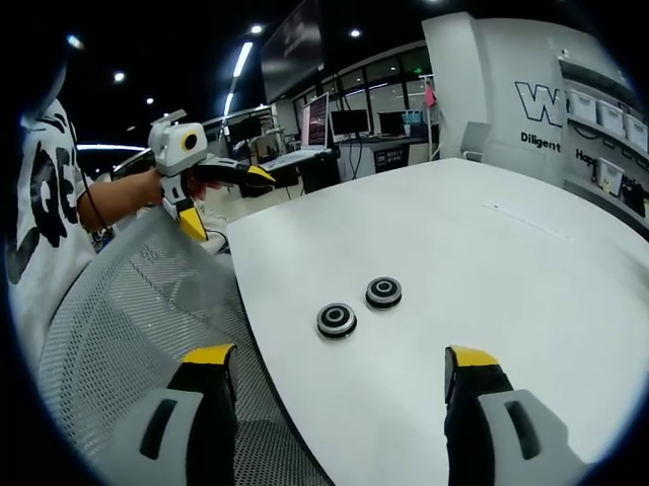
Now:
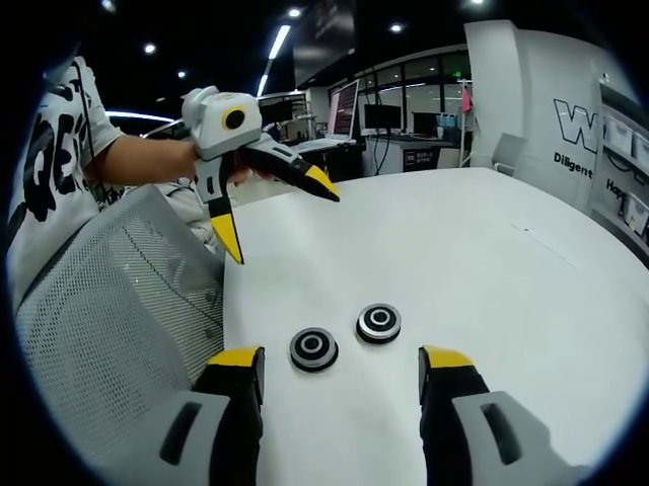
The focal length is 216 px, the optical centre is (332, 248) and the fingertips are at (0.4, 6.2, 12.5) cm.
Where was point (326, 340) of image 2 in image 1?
[346, 311]
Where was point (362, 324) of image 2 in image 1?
[370, 293]
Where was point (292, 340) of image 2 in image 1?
[318, 315]
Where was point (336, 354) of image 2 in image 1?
[355, 320]
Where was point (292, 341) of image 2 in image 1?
[318, 315]
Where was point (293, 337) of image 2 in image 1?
[318, 312]
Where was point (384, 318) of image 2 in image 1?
[387, 287]
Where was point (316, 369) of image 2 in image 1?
[340, 335]
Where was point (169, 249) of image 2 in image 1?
[185, 264]
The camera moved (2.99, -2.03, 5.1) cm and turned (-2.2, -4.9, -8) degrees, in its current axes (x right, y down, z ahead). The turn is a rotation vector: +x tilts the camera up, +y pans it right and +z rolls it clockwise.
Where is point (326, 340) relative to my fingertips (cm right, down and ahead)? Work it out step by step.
Same point in image 1: (346, 311)
Lens distortion: too large to triangulate
Depth ~ 18.0 cm
Right of the camera ~ -0.6 cm
Down from the camera ~ 8.2 cm
Offset = (right, down, depth) - fingertips = (-0.6, 8.2, 18.0) - (0.4, 6.2, 12.5) = (-1.0, 2.0, 5.5) cm
Between the fingers? no
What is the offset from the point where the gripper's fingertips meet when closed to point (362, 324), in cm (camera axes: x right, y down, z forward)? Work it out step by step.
Same point in image 1: (370, 293)
Lens distortion: small
Without the rotation = (370, 293) rotated by (2.2, 4.9, 8) degrees = (383, 291)
Disparity in y = 291 - 324 = -33 px
Pixels from centre = 291 - 248 = 43 px
Depth = (focal length * move down - pixels from centre * move ahead) / disparity = (216 * (-2.03) - 43 * 5.1) / (-33) = (-438.48 - 219.3) / (-33) = -657.78 / (-33) = 19.9 cm
Right of the camera ~ 2.9 cm
Down from the camera ~ 7.4 cm
Offset = (right, down, depth) - fingertips = (2.9, 7.4, 19.9) - (0.4, 6.2, 12.5) = (2.5, 1.2, 7.4) cm
Between the fingers? no
